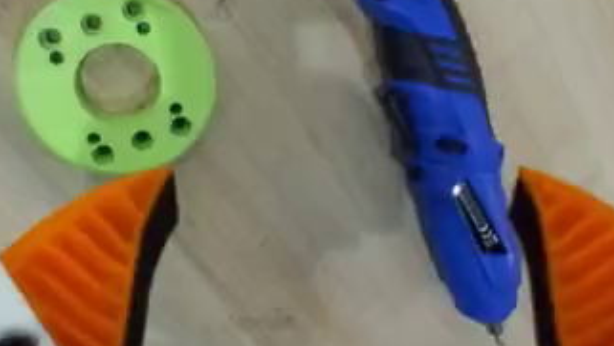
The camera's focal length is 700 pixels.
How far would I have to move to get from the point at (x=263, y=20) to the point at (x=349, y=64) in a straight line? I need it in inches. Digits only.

2

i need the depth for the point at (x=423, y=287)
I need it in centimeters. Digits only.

45

